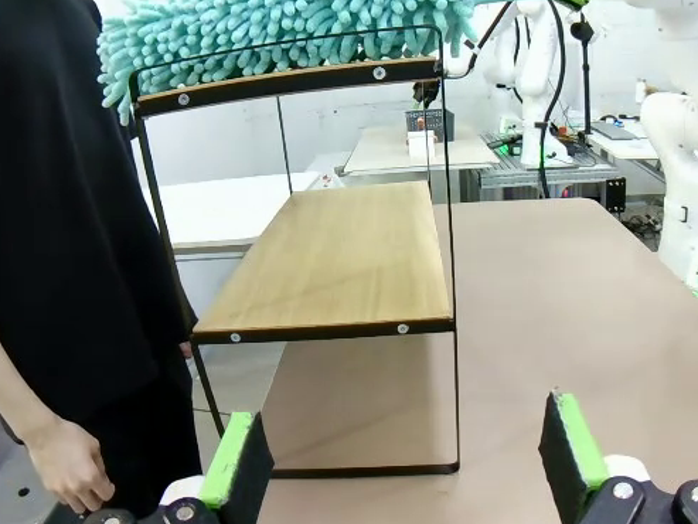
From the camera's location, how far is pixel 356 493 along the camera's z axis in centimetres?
41.3

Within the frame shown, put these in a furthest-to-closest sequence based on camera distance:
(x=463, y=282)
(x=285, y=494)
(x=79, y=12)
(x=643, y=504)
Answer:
(x=463, y=282) → (x=79, y=12) → (x=285, y=494) → (x=643, y=504)

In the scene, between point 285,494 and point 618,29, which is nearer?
point 285,494

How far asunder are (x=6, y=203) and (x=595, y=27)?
3785 millimetres

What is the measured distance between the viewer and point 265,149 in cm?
359.2

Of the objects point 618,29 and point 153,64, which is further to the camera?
point 618,29

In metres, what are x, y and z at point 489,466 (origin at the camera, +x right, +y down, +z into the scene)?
(0.125, 0.183, 0.422)

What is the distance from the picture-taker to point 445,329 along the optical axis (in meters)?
0.364

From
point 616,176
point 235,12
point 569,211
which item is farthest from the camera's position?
point 616,176

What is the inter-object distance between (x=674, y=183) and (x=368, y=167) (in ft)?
4.033

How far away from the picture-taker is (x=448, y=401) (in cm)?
51.7

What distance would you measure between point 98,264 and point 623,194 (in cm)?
201.6

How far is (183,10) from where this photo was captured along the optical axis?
31.9 cm

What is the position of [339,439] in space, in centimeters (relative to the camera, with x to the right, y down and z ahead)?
(-1.0, 17.4, 48.3)

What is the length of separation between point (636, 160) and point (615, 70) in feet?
6.164

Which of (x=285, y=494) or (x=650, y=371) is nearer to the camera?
(x=285, y=494)

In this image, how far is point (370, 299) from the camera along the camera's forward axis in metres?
0.399

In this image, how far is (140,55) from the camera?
330 millimetres

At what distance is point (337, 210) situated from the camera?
0.631 metres

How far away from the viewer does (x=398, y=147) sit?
223.3 cm

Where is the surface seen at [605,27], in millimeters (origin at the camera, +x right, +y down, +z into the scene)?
(1813, -1674, 3064)

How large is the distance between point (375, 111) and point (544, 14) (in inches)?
74.38

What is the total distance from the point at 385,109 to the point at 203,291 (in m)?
2.047
